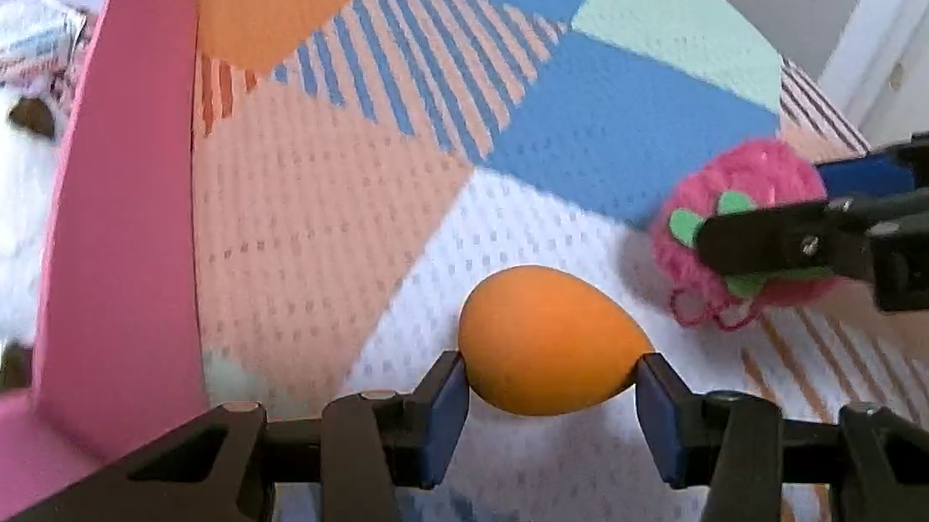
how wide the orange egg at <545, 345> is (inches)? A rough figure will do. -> 2
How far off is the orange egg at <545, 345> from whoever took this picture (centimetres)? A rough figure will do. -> 15
